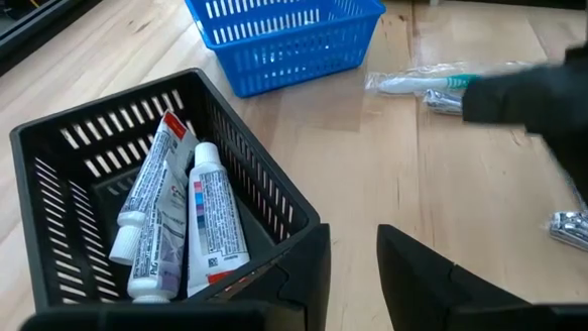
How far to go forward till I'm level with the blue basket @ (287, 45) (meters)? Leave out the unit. 0.188
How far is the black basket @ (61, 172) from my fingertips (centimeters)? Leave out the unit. 19.3
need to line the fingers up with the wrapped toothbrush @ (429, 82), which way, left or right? right
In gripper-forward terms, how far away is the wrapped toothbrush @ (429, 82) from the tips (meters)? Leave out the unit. 0.210
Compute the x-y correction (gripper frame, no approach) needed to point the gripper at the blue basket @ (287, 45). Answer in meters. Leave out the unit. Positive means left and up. 0.041, 0.071
